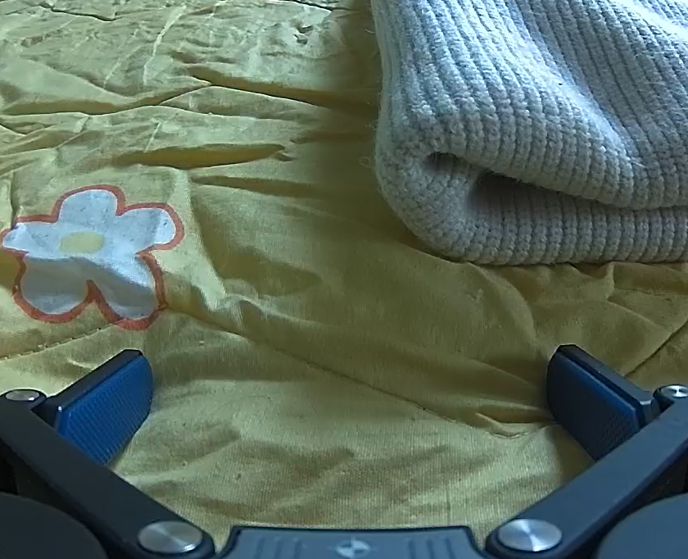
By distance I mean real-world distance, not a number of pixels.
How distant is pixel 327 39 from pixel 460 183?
0.175 metres

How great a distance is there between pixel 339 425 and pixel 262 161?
111 mm

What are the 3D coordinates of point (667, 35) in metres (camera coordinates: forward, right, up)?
(0.172, 0.108, 0.078)

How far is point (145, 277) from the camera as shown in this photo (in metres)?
0.169

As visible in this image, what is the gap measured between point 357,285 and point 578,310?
2.46 inches

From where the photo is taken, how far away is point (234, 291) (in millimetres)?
169

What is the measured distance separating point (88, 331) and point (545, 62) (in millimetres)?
156

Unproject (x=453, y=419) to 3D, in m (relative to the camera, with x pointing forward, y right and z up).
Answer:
(0.139, 0.025, -0.033)

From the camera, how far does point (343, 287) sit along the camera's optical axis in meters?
0.167

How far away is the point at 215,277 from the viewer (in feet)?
0.569

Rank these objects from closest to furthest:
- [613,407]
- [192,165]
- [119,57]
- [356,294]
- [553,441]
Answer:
[613,407] → [553,441] → [356,294] → [192,165] → [119,57]

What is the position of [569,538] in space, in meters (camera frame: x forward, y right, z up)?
(0.063, 0.025, -0.030)

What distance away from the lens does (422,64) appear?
0.163m

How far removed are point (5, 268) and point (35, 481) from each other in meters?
0.121

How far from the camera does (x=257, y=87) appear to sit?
0.262 m

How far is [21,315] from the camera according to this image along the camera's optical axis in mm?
160

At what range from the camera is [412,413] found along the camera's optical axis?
140 mm

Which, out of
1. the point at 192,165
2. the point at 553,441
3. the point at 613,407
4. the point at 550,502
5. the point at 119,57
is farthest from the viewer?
the point at 119,57

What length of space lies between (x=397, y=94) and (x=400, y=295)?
54 millimetres

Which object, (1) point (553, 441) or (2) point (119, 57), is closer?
(1) point (553, 441)

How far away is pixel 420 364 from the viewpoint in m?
0.150

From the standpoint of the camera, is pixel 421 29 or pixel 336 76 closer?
pixel 421 29

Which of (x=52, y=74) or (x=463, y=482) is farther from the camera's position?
(x=52, y=74)
